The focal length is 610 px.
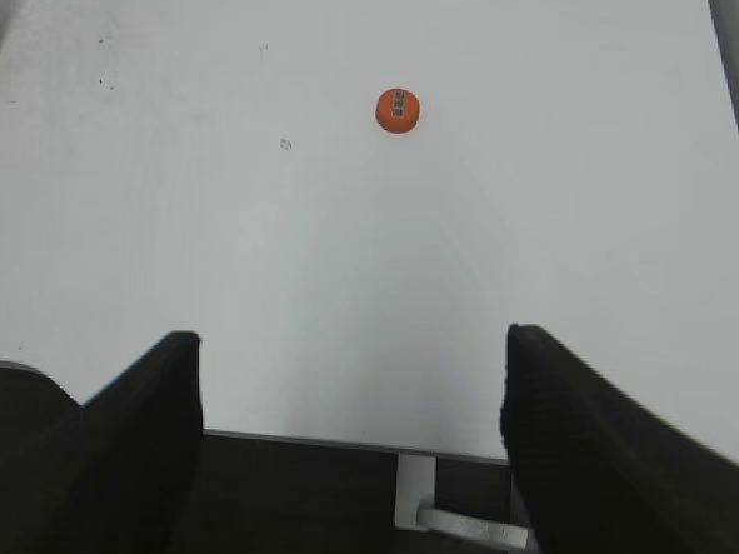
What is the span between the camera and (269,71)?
1.375ft

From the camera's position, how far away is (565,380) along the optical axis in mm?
96

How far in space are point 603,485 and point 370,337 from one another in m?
0.28

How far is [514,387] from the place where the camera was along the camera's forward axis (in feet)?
0.37

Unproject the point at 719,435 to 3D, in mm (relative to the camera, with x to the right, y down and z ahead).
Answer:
(194, 88, 350)

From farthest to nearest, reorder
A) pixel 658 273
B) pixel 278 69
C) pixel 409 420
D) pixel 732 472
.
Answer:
pixel 278 69 → pixel 658 273 → pixel 409 420 → pixel 732 472

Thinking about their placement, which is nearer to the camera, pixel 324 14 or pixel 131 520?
pixel 131 520

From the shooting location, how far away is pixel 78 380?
32.9 cm

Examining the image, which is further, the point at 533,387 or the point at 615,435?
the point at 533,387

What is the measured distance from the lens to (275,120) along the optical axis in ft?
1.33

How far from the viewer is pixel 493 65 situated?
0.44 metres

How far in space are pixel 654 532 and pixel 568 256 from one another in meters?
0.33

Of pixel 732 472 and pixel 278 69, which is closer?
pixel 732 472

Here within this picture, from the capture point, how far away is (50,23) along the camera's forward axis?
41.8 cm

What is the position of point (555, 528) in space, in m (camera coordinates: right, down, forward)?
(0.029, 0.039, 0.099)

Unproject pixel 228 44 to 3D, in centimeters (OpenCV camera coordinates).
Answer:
(-9.9, -16.4, 42.5)

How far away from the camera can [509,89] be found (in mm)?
432

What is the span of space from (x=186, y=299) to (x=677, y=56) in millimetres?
391

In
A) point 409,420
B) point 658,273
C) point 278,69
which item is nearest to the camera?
point 409,420

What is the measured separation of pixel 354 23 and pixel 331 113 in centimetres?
8.2

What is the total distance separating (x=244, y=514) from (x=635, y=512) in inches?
36.75

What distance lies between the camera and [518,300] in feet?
1.22
